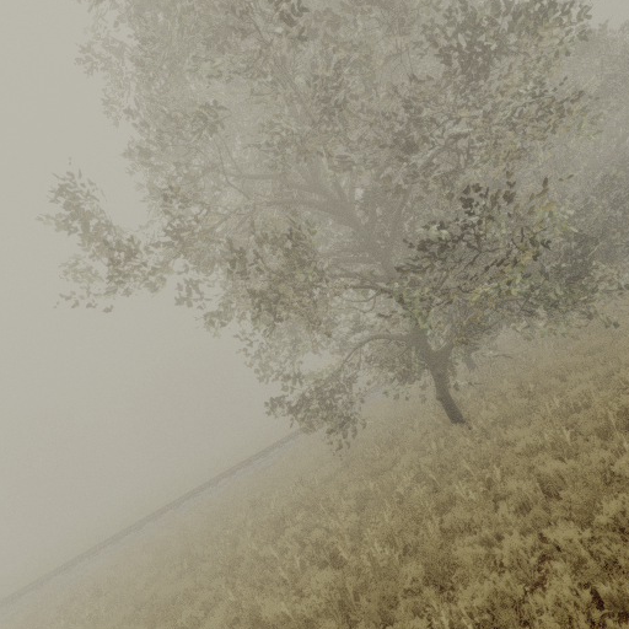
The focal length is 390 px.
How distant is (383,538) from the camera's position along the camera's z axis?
24.2ft

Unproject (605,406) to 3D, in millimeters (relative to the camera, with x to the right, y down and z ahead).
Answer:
(5842, 1856, 7567)

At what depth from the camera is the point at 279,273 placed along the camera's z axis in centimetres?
907

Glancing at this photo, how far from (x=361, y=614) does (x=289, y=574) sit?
9.04 ft

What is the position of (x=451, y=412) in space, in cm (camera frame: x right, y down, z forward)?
(415, 298, 1158)

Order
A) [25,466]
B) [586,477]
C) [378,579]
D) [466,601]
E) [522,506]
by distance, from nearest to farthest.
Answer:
[466,601] → [586,477] → [378,579] → [522,506] → [25,466]

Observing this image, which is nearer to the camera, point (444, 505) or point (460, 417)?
point (444, 505)

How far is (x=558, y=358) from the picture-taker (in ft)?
44.3

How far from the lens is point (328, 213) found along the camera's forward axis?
13.5 meters

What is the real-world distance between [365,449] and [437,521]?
6.73 metres

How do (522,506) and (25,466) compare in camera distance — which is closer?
(522,506)

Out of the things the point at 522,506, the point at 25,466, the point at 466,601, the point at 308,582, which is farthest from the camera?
the point at 25,466

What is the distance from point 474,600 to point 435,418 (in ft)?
30.5

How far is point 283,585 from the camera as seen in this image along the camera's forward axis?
8406mm

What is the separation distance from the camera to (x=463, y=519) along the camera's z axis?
22.5ft

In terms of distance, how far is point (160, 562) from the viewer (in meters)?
14.0

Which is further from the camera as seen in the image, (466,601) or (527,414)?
(527,414)

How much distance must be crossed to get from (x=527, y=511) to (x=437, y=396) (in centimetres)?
496
